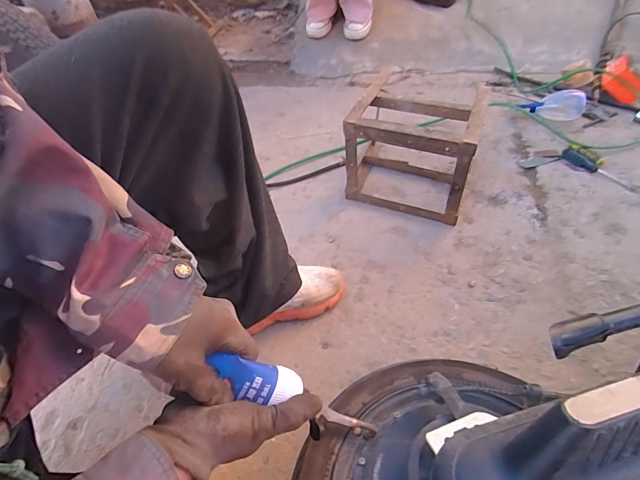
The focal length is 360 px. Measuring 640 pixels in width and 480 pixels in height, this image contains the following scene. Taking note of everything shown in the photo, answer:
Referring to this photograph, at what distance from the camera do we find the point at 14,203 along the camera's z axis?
275mm

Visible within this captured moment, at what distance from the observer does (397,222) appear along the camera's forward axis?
86.6cm

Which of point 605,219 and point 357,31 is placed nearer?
point 605,219

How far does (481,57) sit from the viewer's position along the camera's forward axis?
1.31 metres

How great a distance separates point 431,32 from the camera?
4.617 feet

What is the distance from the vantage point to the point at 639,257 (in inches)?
29.43

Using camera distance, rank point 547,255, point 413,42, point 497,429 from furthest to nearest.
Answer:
point 413,42 > point 547,255 > point 497,429

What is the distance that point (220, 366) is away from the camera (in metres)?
0.34

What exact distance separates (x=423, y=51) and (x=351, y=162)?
823mm

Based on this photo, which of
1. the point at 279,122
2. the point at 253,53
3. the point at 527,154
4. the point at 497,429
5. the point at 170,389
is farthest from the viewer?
the point at 253,53

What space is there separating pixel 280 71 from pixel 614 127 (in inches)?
46.02

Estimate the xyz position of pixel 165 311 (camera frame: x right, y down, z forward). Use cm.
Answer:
(-13.4, 6.2, 31.5)

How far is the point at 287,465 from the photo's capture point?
1.772ft

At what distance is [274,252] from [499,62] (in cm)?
118.7

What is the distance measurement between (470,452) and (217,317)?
24.0cm

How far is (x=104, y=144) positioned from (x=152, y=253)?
109 millimetres

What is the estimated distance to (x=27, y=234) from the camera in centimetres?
28.6

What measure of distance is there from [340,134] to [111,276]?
36.43 inches

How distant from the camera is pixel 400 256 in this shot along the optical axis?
0.80m

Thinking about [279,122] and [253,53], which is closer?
[279,122]

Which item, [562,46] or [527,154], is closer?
[527,154]

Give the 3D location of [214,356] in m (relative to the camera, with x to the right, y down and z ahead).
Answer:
(-0.099, 0.110, 0.342)

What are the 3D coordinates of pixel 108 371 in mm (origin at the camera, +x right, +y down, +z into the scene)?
(-370, 230, 637)
